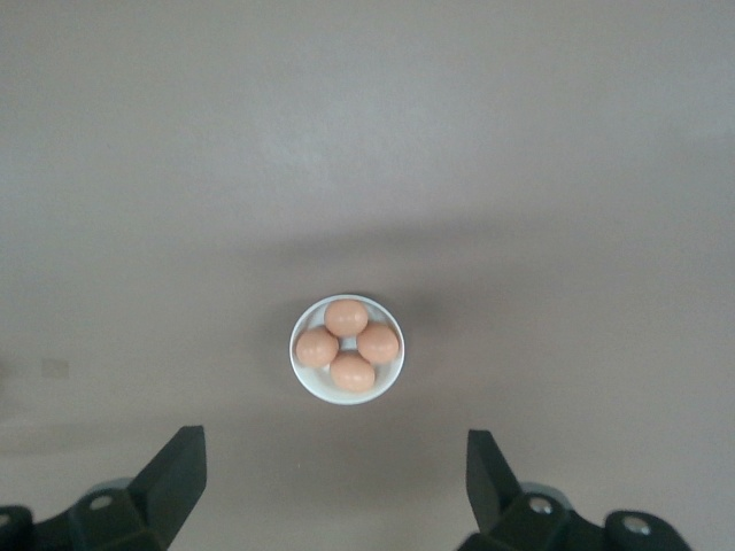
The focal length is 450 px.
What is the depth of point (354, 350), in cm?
48.4
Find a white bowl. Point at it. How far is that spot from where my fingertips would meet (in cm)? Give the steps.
Where the fingertips would meet: pixel (341, 439), depth ≈ 16.4 cm
White bowl: pixel (317, 381), depth ≈ 47.9 cm
Forward = object depth − fingertip depth = 47.9 − 16.4 = 31.5 cm
Right of the fingertips ≈ -4.6 cm
Down from the fingertips ≈ 5.3 cm
Total distance = √(forward² + right² + down²) = √(31.5² + (-4.6)² + 5.3²) = 32.3 cm
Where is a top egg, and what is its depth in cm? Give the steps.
Pixel: (346, 316)
Opposite edges: (324, 318), (368, 318)
Size in the image = 368 − 324 = 44 px
Physical size ≈ 4.5 cm
Depth = focal length × physical size / size in the image = 450 × 4.5 / 44 = 46.0 cm
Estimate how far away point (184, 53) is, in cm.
44.7
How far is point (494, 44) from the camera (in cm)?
45.1
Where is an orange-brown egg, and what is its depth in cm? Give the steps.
Pixel: (317, 347)
Opposite edges: (301, 334), (330, 362)
Size in the image = √((330 − 301)² + (362 − 334)²) = 40 px
Physical size ≈ 4.2 cm
Depth = focal length × physical size / size in the image = 450 × 4.2 / 40 = 47.2 cm
